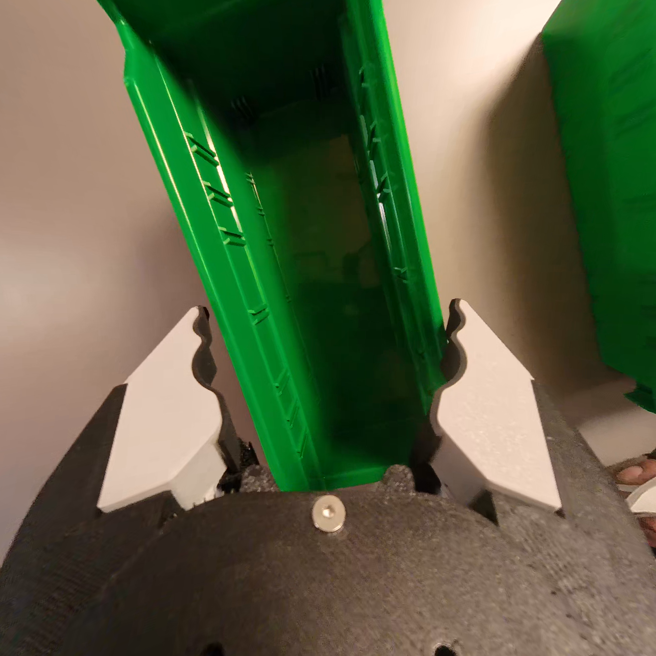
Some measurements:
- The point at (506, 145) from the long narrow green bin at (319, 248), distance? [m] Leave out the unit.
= 0.167
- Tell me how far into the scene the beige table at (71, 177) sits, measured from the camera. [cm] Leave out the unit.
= 24.7
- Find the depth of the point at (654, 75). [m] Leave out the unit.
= 0.136
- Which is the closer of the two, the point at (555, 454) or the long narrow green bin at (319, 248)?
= point at (555, 454)
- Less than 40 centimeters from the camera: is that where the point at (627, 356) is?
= Yes.
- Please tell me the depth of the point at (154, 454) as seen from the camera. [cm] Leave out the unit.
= 6.4
